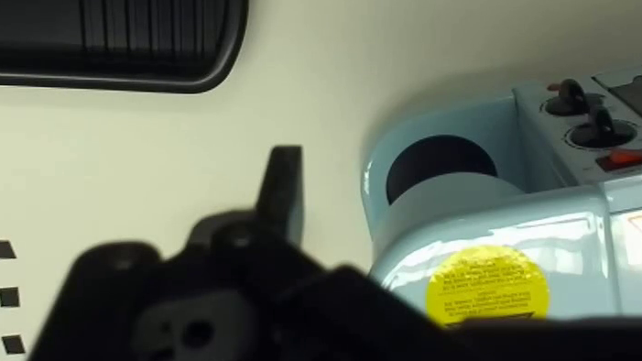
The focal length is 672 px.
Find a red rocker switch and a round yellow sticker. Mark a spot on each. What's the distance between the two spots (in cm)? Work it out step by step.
Red rocker switch: pixel (628, 158), depth ≈ 35.8 cm
Round yellow sticker: pixel (488, 282), depth ≈ 35.5 cm
Gap in the image plane ≈ 9.9 cm
Depth gap = 35.8 - 35.5 = 0.3 cm
Straight-line distance = sqrt(gap in the image plane^2 + depth gap^2) = sqrt(9.9^2 + 0.3^2) = 9.9 cm
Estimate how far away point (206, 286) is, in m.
0.112
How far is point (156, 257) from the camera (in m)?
0.110
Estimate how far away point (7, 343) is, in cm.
62.7
